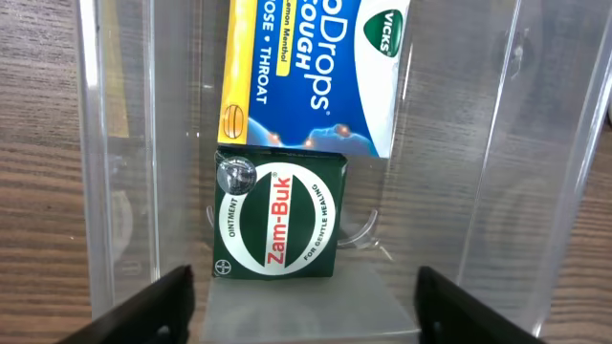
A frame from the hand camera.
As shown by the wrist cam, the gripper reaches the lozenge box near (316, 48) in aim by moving up.
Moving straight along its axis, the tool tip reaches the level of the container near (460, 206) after 0.102 m.
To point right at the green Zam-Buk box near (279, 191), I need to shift 0.012 m to the left and 0.001 m up.
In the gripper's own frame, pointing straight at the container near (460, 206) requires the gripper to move down.
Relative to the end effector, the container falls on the right.
